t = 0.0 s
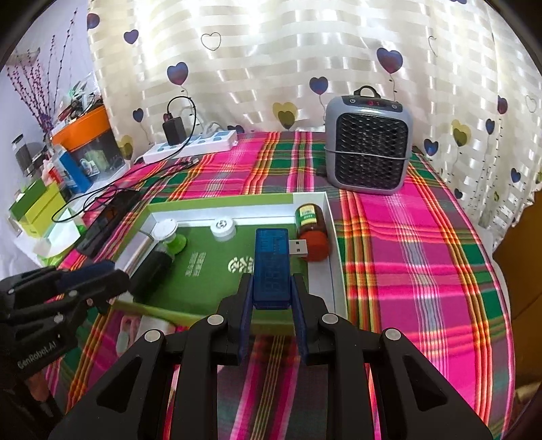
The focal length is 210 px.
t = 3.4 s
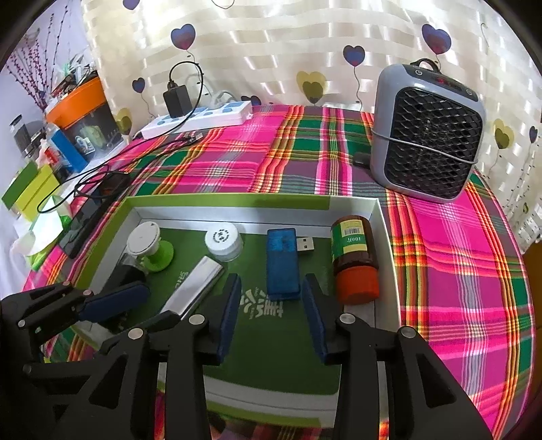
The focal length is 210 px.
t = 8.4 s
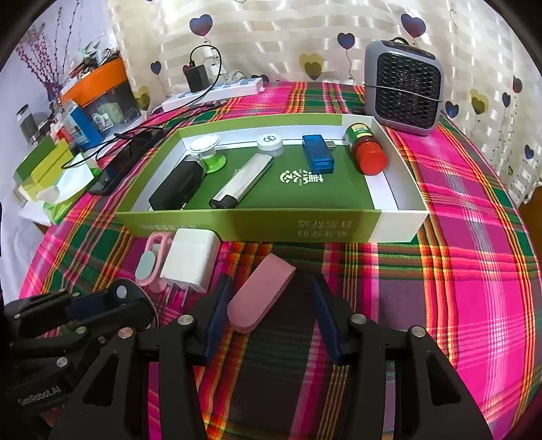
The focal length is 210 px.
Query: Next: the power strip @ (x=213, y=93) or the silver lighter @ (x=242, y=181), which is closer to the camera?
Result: The silver lighter
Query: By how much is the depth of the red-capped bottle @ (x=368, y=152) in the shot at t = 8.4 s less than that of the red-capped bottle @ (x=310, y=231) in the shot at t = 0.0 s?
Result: 3.2 cm
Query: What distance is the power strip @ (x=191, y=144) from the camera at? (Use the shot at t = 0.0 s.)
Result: 44.0 cm
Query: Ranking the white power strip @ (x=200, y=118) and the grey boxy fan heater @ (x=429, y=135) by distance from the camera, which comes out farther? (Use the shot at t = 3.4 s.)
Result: The white power strip
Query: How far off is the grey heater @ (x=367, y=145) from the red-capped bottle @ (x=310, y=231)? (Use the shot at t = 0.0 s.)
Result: 13.6 cm
